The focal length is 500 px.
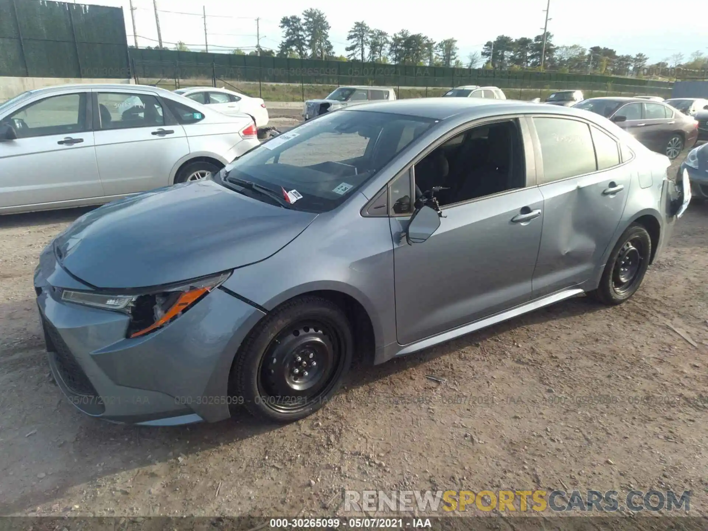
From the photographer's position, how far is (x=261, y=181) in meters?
3.29

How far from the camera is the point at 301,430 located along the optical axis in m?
2.80

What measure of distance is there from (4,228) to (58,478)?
4.86m

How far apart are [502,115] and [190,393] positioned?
8.57ft

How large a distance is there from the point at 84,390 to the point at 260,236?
115 centimetres

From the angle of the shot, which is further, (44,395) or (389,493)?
(44,395)

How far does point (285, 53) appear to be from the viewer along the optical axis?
72.6 metres

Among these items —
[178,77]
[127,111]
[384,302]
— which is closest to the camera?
[384,302]

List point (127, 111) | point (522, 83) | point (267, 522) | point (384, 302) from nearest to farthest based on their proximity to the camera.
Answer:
point (267, 522) → point (384, 302) → point (127, 111) → point (522, 83)

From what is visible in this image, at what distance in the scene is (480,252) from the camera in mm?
3189

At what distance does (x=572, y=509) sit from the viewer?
92.6 inches

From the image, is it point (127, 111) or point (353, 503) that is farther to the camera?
point (127, 111)

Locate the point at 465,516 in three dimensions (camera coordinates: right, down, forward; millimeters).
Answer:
(508, 1142, 2295)

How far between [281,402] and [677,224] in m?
6.84

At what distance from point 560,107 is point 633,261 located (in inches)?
61.0

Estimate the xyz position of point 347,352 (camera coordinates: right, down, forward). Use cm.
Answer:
(-4, 50, 290)

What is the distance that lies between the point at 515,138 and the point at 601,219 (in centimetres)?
102

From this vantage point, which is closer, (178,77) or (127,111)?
(127,111)

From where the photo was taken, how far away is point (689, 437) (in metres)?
2.83

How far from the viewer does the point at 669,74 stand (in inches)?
2906

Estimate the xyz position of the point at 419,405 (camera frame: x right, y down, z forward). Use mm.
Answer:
(397, 845, 3037)

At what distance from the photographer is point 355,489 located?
2410 mm

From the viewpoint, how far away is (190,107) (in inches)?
266
